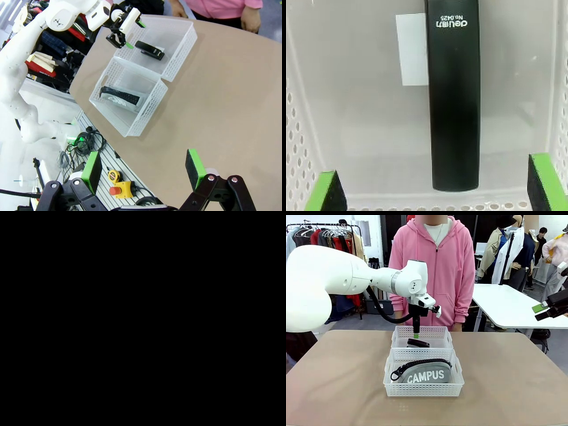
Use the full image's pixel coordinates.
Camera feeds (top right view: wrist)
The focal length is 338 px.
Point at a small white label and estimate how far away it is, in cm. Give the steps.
Pixel: (412, 48)
Endpoints: (410, 14), (414, 86)
Size in pixels = sqrt((414 - 410)^2 + (86 - 14)^2) = 72 px
Real size: about 4.9 cm
Distance from the camera = focal length * real size / size in pixels = 338 * 4.9 / 72 = 23.0 cm
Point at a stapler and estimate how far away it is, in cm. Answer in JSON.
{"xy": [453, 88], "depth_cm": 18.2}
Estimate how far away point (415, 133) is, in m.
0.247
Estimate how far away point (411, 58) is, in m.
0.224
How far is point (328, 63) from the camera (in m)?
0.231
